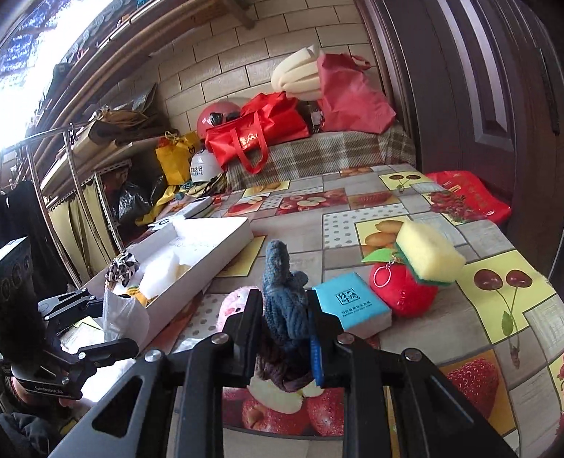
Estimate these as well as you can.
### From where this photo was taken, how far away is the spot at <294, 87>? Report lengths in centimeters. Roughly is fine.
Approx. 78 centimeters.

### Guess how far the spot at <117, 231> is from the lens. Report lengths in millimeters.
Approx. 1034 millimeters.

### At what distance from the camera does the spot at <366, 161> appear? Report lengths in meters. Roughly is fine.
Approx. 0.73 meters.

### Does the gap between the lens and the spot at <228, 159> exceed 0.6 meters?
Yes.

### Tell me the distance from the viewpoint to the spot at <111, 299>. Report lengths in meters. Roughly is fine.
Approx. 0.13 meters.

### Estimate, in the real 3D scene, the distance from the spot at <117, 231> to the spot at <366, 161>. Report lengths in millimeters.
Approx. 1295 millimeters.

